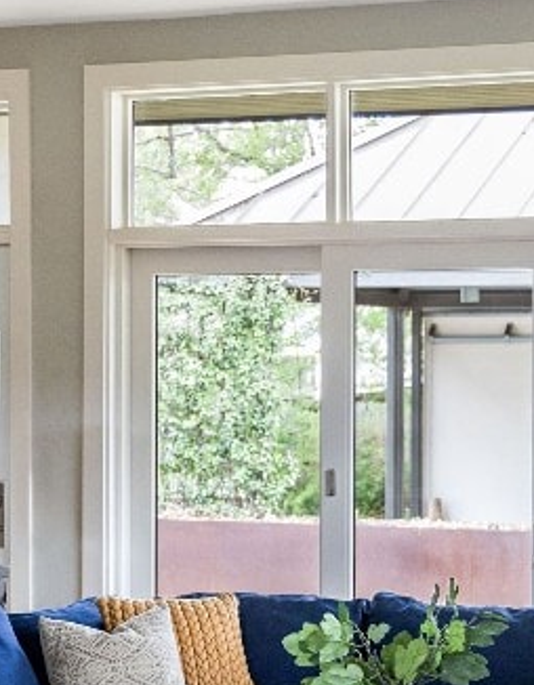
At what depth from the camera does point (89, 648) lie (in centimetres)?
594

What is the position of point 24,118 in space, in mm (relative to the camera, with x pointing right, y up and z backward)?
(-976, 899, -7996)

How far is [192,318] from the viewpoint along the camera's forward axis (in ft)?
25.9

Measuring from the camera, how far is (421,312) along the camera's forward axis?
752 cm

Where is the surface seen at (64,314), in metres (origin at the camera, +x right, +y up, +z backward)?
(-0.81, 0.11, -7.93)

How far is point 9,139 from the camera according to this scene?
8067mm

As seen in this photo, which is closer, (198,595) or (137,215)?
(198,595)

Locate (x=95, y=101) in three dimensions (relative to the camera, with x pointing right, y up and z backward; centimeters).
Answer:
(-68, 95, -788)

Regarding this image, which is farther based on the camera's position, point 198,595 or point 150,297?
point 150,297

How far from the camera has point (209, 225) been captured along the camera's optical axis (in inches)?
305

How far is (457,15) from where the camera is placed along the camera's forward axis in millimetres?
7375

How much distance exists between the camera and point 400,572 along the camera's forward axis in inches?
297

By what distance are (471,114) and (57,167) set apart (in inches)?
66.1

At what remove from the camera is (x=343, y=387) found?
7627mm

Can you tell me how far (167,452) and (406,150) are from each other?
155 centimetres

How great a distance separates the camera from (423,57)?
24.3 ft

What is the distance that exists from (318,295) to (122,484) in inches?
43.8

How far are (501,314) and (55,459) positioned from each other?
189 cm

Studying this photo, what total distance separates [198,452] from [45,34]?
1781 mm

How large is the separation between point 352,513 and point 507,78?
1.75 m
